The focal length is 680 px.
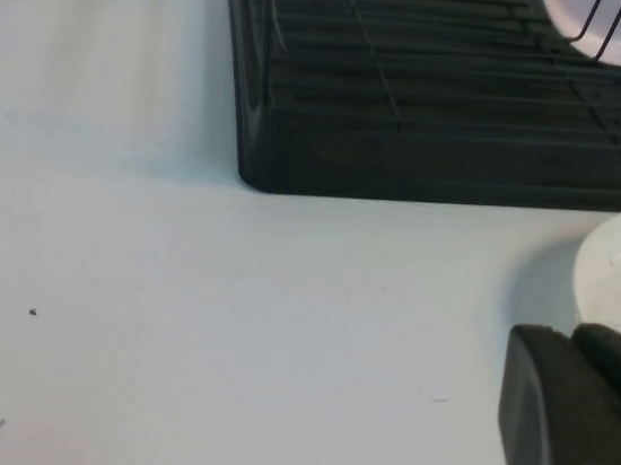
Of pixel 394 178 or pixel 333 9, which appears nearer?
pixel 394 178

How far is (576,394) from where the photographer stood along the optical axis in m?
0.088

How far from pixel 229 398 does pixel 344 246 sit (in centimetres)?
10.9

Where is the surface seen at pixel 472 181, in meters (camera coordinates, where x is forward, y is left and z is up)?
(0.388, -0.091, 0.029)

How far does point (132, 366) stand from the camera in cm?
28.9

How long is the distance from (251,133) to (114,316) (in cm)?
12.9

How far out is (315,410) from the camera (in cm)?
28.2

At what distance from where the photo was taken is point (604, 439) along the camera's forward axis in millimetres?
77

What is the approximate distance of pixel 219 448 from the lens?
265mm

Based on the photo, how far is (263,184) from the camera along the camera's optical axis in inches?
15.05

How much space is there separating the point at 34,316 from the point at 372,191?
18.6 cm

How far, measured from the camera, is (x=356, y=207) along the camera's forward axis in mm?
381

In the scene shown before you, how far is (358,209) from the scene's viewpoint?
14.95 inches

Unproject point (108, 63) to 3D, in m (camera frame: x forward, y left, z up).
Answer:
(0.476, 0.139, 0.117)

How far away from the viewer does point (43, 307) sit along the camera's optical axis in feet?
1.009

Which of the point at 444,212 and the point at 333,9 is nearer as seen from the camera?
the point at 444,212

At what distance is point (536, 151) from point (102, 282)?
9.49 inches

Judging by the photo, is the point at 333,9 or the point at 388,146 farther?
the point at 333,9

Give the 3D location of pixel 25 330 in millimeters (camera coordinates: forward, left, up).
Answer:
(297, 122, -42)

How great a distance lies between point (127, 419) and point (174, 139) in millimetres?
193

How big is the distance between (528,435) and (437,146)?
0.288 metres
